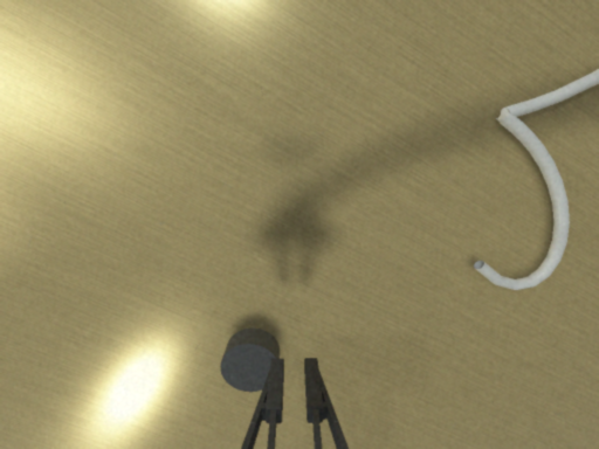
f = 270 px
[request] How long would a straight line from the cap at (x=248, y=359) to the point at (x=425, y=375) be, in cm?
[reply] About 13.0 centimetres.
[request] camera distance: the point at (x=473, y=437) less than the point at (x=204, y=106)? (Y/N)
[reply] N.
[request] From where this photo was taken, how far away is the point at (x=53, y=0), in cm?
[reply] About 13.2 centimetres.
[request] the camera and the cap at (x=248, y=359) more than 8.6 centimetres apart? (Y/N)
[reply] Y.
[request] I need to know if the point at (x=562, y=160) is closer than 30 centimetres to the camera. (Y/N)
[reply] Y.
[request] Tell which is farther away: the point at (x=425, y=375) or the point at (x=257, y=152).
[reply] The point at (x=425, y=375).
